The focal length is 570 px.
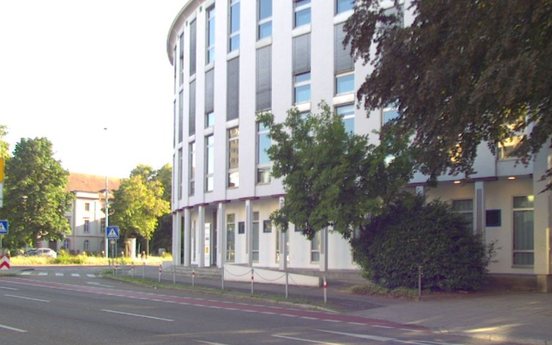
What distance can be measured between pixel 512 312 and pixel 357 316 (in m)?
3.75

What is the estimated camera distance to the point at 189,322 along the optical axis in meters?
11.4

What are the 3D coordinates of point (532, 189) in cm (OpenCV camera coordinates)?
(967, 63, 2173)

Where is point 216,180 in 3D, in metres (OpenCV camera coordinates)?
(-3.23, 0.45, 31.43)

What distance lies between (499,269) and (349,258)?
6.87m

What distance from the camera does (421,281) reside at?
1835 centimetres

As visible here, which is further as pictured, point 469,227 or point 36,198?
point 36,198

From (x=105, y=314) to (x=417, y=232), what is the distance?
10.3 meters

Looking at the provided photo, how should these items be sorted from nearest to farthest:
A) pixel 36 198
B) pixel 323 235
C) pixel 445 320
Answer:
1. pixel 445 320
2. pixel 323 235
3. pixel 36 198

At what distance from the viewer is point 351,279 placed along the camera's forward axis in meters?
24.5

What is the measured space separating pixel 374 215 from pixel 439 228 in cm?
316

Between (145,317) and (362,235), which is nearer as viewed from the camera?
(145,317)

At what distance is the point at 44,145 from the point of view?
254 ft

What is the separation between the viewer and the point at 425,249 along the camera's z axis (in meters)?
18.1

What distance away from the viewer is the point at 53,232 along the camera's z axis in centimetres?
7430

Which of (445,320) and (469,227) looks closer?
(445,320)

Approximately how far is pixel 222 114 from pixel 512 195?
15.7m

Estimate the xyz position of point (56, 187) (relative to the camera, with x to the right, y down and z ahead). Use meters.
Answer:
(-29.41, 1.92, 76.33)

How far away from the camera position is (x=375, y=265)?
19.4 m

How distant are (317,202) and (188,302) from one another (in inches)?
272

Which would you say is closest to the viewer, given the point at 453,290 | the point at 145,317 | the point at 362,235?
the point at 145,317

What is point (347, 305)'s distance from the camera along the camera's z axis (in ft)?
53.7

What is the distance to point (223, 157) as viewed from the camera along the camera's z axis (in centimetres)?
3116
